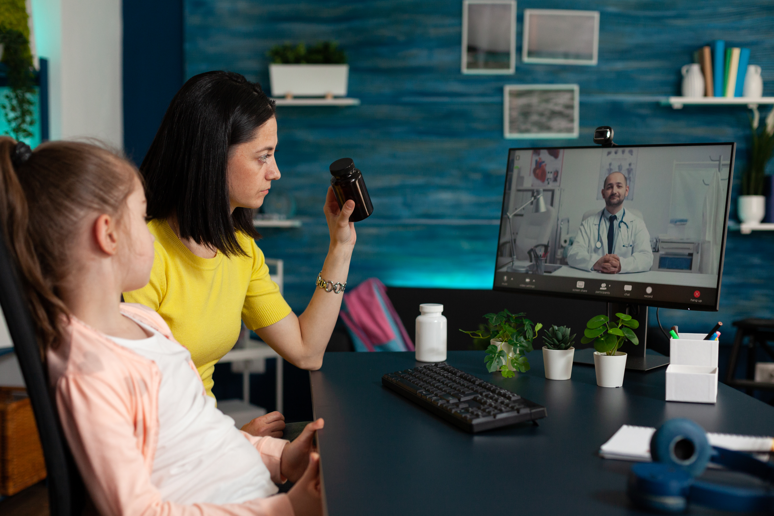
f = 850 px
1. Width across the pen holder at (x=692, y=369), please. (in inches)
3.8 inches.
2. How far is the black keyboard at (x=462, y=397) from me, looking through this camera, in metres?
1.511 metres.
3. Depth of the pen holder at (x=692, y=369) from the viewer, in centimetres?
164.9 centimetres.
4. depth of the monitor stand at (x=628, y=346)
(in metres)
1.945 metres.
